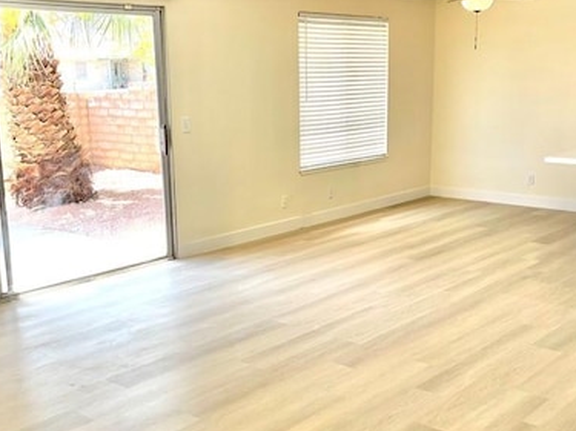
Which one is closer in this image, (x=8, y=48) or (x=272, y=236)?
(x=8, y=48)

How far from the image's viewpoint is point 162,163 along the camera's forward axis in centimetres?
582

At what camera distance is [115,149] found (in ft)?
18.1

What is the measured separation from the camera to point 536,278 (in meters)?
5.25

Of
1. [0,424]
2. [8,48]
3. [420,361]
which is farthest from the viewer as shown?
[8,48]

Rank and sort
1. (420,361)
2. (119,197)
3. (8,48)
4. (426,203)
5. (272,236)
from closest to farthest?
(420,361)
(8,48)
(119,197)
(272,236)
(426,203)

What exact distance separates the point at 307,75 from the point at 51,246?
311 centimetres

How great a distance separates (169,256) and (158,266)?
0.22 metres

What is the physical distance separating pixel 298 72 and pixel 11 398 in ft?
14.6

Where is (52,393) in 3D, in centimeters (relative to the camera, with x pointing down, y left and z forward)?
(89, 117, 341)

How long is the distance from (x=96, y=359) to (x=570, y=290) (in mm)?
3308

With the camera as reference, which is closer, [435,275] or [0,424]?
[0,424]

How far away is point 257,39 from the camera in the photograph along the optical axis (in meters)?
6.41

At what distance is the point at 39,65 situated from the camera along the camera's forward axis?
4.95 meters

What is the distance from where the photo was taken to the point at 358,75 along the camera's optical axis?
7.59 m

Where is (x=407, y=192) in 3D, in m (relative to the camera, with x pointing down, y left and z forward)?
(-0.28, -1.48, 8.53)

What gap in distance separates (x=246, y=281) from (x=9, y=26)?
2.45 metres

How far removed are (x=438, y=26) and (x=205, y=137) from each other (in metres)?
3.95

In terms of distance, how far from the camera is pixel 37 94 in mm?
4969

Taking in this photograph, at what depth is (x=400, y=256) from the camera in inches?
234

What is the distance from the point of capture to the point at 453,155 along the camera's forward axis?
863cm

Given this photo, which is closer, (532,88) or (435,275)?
(435,275)

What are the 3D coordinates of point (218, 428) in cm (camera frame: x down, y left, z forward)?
(95, 31, 304)
